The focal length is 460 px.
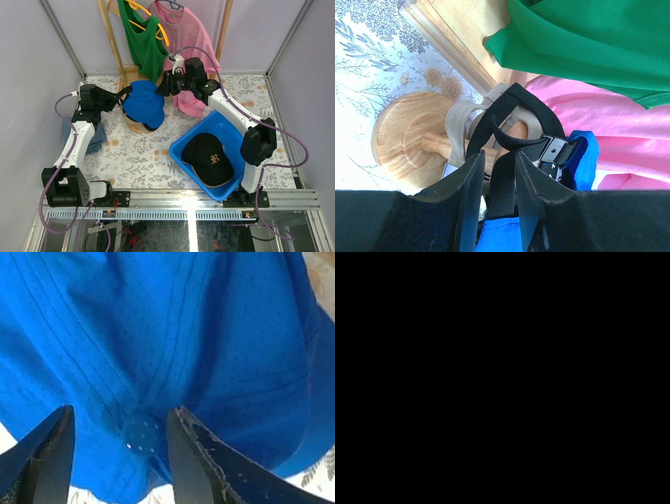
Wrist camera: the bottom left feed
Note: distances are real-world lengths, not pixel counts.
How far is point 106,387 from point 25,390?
0.040m

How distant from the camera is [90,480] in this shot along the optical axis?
0.592ft

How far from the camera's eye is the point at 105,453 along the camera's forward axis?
170 millimetres

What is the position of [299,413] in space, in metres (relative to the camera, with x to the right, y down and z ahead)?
(0.051, 0.014, 0.185)

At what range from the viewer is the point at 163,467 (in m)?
0.167

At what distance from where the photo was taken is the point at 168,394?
16.6 centimetres

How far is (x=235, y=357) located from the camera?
17.6 cm

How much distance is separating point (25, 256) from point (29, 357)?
0.042 metres

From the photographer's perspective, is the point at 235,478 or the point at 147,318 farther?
the point at 147,318

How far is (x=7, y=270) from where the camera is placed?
0.183 m

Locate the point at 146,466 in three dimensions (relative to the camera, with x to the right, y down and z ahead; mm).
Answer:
(-8, 32, 168)

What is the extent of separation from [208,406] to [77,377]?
0.162ft

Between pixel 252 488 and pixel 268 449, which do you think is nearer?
pixel 252 488

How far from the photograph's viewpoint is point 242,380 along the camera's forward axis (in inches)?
6.95

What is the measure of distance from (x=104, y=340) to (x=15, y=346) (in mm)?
43

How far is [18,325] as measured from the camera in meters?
0.183

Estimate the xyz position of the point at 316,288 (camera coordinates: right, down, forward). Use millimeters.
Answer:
(129, -78, 407)

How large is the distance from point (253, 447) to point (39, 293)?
0.102 meters

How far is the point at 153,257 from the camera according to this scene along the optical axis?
176 mm

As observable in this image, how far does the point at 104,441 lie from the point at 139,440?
0.014m

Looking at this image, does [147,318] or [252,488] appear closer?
[252,488]
